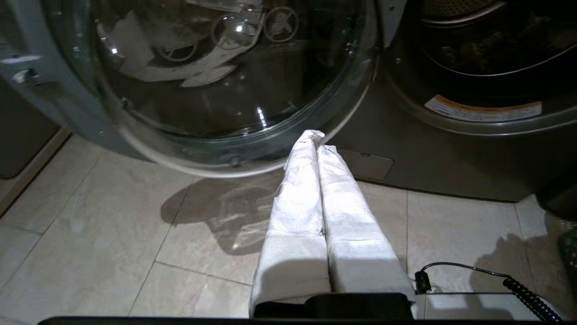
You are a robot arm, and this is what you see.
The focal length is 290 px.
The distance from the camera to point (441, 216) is 35.5 in.
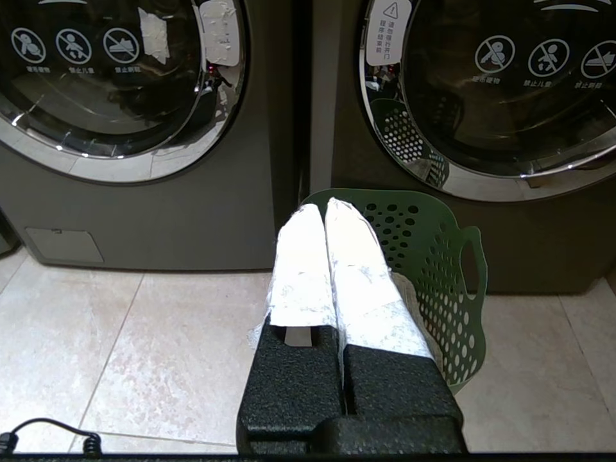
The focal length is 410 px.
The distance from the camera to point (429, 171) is 30.0 in.
